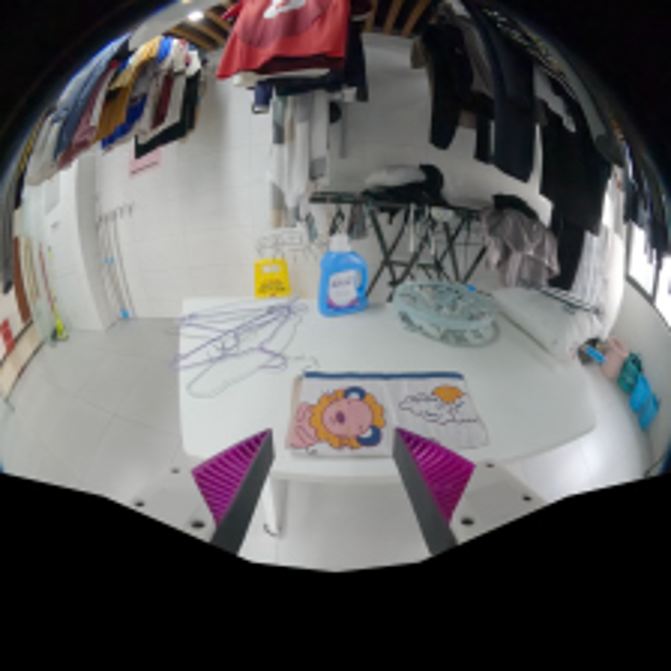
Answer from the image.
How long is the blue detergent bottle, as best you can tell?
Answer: 22.4 cm
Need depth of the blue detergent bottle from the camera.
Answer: 72.9 cm
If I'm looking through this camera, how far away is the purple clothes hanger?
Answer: 67.7 cm
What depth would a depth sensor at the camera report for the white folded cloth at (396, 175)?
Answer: 125.0 cm
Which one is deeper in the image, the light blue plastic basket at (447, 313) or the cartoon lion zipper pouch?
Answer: The light blue plastic basket
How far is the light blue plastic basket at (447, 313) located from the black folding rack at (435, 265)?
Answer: 118.0 cm
